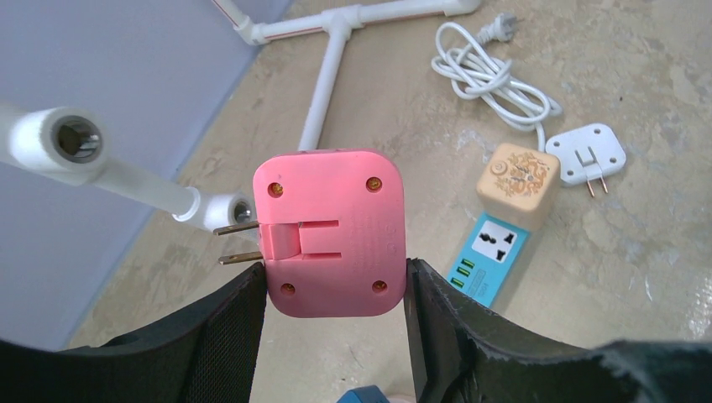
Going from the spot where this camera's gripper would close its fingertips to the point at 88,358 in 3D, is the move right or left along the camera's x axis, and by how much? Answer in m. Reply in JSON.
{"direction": "left", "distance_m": 0.025}

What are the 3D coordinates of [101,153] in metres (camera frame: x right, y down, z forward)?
(-0.162, -0.032, 0.221)

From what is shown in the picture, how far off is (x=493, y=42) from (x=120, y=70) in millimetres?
528

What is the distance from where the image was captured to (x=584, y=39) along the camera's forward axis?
1.403 ft

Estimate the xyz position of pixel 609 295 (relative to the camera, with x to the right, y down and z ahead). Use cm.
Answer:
(23.1, 8.5, 33.3)

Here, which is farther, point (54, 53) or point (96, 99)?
point (96, 99)

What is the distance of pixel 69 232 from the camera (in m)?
0.549

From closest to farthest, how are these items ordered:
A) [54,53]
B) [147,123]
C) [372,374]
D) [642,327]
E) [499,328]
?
[499,328], [642,327], [372,374], [54,53], [147,123]

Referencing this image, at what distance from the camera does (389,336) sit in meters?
0.394

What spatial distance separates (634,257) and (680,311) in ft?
0.178

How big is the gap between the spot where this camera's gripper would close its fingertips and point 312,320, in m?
0.310

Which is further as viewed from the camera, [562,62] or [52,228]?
[52,228]

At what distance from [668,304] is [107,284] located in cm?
74.7

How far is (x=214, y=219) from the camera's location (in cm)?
32.9

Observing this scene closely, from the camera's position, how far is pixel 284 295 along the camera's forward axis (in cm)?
13.7

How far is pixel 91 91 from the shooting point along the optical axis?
19.76 inches

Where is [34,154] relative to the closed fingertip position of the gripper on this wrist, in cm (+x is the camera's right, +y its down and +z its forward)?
(-17.4, -5.2, 5.0)

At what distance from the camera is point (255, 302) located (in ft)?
0.382

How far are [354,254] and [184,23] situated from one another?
0.597m

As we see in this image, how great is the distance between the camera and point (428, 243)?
413mm

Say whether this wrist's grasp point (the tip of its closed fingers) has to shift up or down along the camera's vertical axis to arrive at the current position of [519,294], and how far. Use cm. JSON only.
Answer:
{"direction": "down", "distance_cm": 6.6}

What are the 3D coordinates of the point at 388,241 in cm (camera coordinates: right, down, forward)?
(0.9, 1.3, 13.0)

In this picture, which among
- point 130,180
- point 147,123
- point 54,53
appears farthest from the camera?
point 147,123

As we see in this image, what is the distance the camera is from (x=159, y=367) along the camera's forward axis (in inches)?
2.37

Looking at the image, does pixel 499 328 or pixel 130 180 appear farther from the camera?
pixel 130 180

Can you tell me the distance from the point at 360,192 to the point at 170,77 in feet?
1.910

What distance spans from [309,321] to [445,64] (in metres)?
0.370
